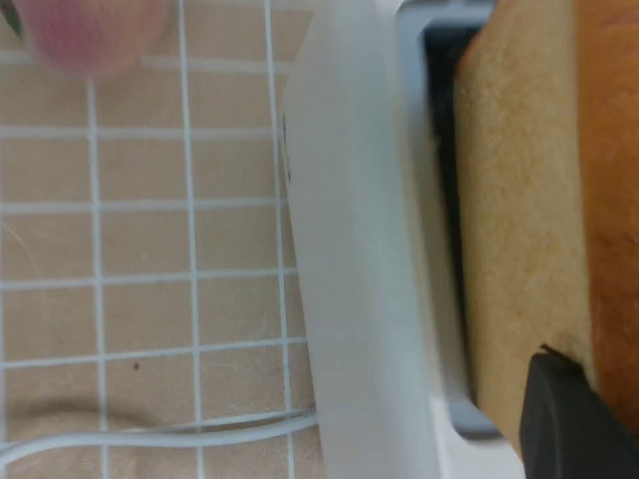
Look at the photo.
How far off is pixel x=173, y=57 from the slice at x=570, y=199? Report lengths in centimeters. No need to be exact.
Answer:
31 centimeters
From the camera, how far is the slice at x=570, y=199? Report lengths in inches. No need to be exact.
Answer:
4 inches
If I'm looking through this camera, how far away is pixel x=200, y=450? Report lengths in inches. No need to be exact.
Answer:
13 inches
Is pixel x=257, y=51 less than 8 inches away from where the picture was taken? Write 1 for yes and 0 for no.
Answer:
0
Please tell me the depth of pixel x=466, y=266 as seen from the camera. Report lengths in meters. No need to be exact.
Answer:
0.18 meters
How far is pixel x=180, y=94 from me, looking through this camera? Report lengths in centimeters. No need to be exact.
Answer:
36 centimeters
